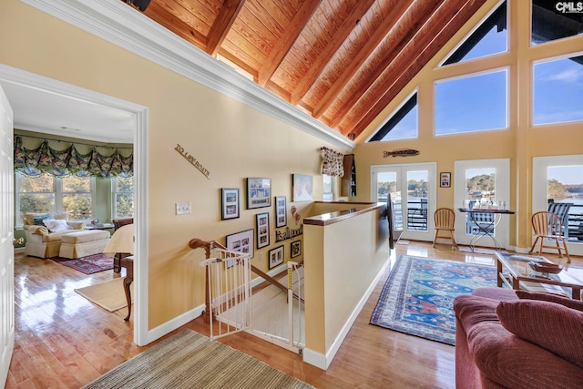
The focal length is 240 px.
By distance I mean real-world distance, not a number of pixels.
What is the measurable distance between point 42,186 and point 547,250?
11.2m

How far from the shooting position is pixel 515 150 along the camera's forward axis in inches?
209

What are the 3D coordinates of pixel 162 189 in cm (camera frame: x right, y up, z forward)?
(-122, 4, 229)

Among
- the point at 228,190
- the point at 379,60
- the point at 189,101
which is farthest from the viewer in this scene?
the point at 379,60

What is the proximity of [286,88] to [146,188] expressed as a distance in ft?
9.99

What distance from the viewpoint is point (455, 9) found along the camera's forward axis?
470 cm

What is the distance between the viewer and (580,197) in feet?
15.6

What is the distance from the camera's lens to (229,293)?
308cm

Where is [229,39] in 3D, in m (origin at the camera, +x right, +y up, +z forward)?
(-0.79, 1.96, 3.07)

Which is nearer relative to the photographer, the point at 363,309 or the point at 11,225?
the point at 11,225

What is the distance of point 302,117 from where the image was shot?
448 cm

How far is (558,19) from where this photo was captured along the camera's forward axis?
4.89 metres

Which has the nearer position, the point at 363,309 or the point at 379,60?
the point at 363,309

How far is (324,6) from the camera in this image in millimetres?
3246

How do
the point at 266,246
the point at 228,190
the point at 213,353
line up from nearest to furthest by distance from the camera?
1. the point at 213,353
2. the point at 228,190
3. the point at 266,246

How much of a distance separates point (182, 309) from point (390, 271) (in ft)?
10.6

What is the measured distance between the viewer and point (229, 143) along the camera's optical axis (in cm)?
305

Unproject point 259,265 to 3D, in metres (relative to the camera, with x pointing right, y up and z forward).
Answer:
(-0.49, -1.08, 3.67)

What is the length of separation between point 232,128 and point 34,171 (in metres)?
5.46

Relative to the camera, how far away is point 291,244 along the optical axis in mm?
4484

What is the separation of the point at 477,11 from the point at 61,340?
8.89 m

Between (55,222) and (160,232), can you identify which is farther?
(55,222)

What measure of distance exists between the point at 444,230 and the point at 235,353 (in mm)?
5435
